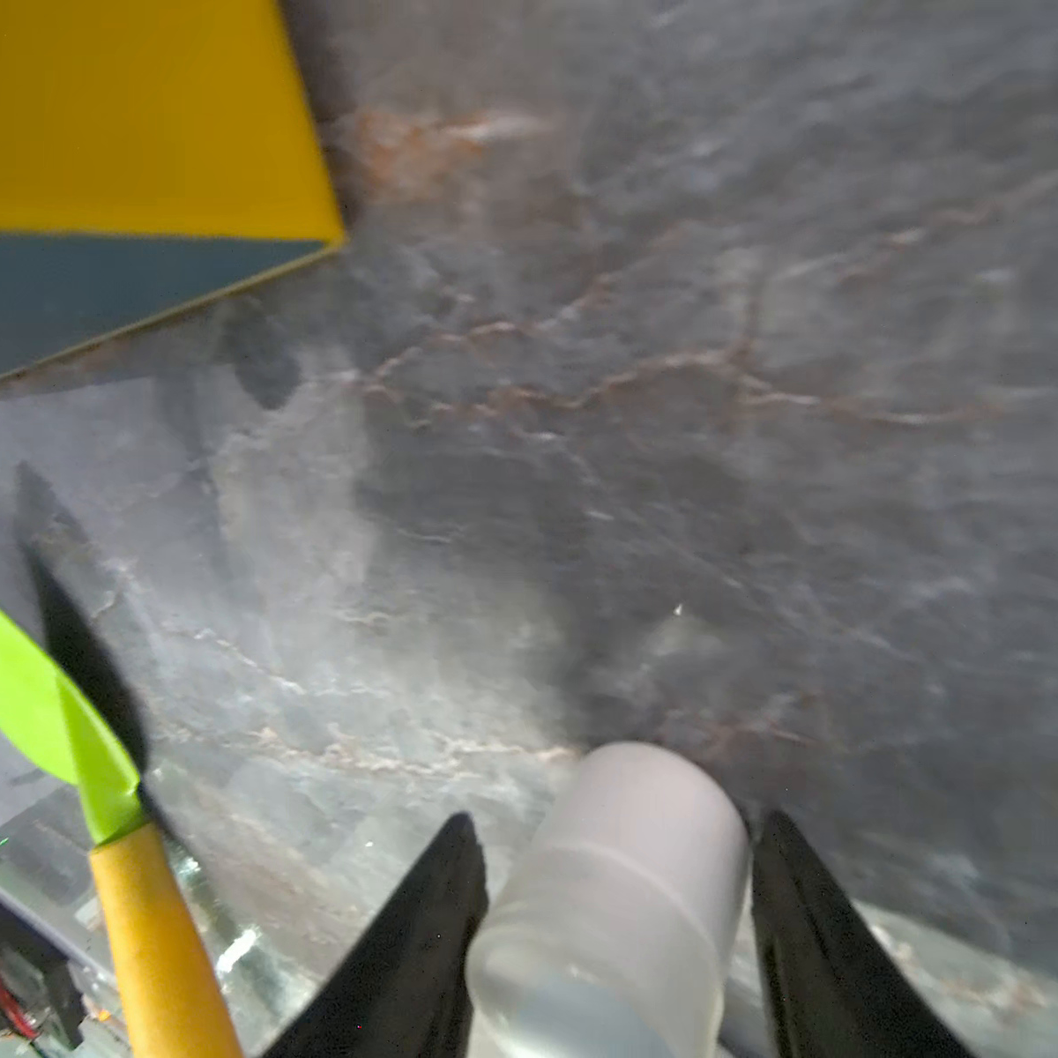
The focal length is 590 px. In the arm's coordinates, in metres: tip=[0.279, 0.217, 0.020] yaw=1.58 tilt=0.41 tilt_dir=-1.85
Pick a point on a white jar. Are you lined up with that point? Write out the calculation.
White jar: pixel (599, 953)
Going straight down, the gripper lands at: (613, 856)
Error right in the image ≈ 0.006 m (measured parallel to the ground, though from here the point appears left of the landing spot)
Error up in the image ≈ 0.008 m (measured parallel to the ground, though from here the point appears below the landing spot)
Image right, in the arm's axes = (cos(yaw), sin(yaw)) = (cos(1.58), sin(1.58)) = (-0.009, 1.000)
Image up, in the arm's axes = (-sin(yaw), cos(yaw)) = (-1.000, -0.009)
Move = error right * image right + error up * image up = 0.006 * (-0.009, 1.000) + 0.008 * (-1.000, -0.009) = (-0.008, 0.006) m
Target = tip + move = (0.279, 0.217) + (-0.008, 0.006) = (0.271, 0.223) m
Distance to move = sqrt((-0.008)^2 + 0.006^2) = 0.010 m
Lined up (within 0.02 m)? 0.010 < 0.02, so yes
